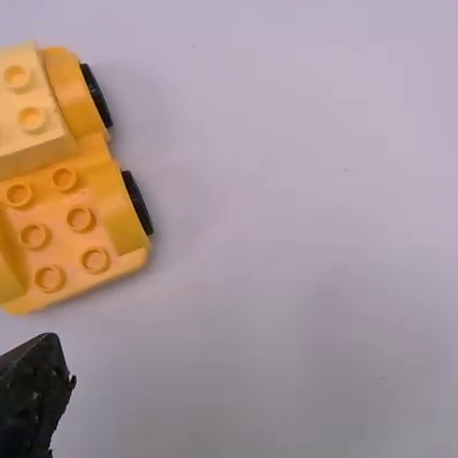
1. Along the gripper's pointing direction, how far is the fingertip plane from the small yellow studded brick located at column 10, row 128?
About 2.7 inches along the axis.
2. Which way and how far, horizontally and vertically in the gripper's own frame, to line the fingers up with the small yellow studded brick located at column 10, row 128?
Move the gripper 3.5 inches to the left and 1.2 inches up.
